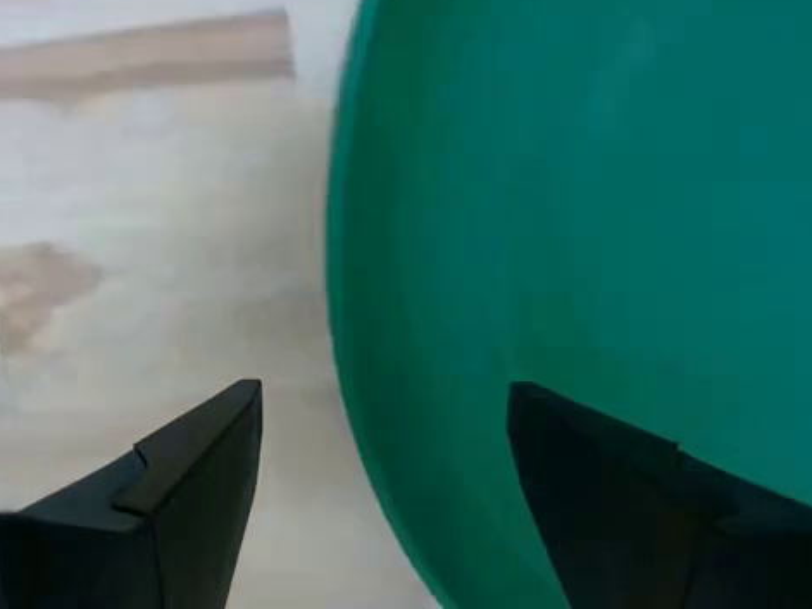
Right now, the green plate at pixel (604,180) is 2.8 inches from the gripper tips.
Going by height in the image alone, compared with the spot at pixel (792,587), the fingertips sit higher.
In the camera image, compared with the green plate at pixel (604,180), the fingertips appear lower.
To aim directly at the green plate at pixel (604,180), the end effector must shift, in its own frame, up.
